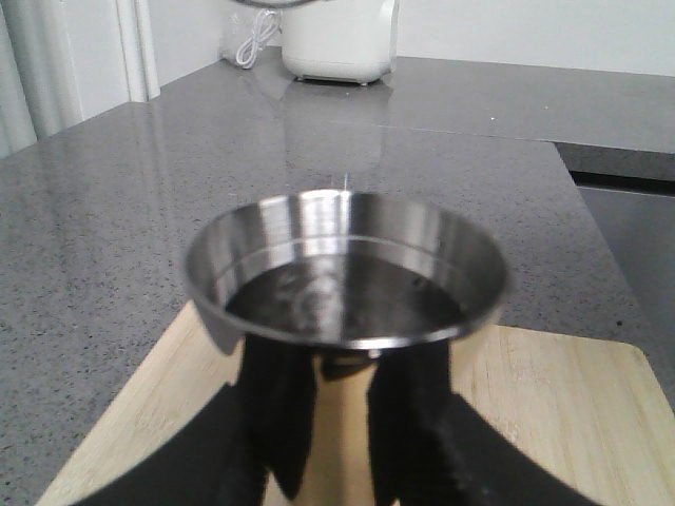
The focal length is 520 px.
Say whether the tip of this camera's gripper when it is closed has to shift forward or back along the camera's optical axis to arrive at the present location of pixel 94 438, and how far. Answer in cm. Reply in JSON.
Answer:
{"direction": "forward", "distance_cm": 12.1}

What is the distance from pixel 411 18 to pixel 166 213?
952 mm

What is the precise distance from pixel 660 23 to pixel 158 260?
125.0cm

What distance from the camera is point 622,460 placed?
0.794 feet

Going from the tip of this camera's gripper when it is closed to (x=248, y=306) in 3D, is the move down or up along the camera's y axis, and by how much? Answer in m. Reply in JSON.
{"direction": "up", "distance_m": 0.020}

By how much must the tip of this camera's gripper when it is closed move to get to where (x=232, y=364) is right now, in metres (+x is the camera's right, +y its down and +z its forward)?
(-0.057, 0.039, 0.169)

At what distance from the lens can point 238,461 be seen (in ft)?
0.231

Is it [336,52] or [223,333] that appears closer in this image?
[223,333]

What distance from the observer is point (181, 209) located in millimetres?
483

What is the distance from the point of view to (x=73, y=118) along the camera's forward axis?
694 mm

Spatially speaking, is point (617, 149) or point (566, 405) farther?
point (617, 149)

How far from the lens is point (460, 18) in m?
1.214

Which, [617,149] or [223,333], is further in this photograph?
[617,149]

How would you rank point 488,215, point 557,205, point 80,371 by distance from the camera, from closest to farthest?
point 80,371
point 488,215
point 557,205

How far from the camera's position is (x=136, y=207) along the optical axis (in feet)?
1.582

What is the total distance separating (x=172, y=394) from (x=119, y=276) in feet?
0.490

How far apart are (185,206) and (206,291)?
43.3 cm

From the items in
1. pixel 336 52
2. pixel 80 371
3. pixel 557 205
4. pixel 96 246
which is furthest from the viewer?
pixel 336 52

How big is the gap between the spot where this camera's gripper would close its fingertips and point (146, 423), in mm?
168

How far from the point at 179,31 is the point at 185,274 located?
37.72 inches

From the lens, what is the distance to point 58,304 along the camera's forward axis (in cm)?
34.9

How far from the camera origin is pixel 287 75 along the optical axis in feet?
3.325

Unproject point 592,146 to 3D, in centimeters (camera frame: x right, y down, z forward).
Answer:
(35.3, -11.9, 72.8)

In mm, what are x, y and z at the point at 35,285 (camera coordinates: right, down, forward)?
(-211, 37, 366)

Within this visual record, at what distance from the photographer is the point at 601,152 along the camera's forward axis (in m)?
0.729

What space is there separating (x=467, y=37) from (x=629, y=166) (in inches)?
24.72

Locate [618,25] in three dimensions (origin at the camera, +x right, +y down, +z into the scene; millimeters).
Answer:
(633, -465, 1185)
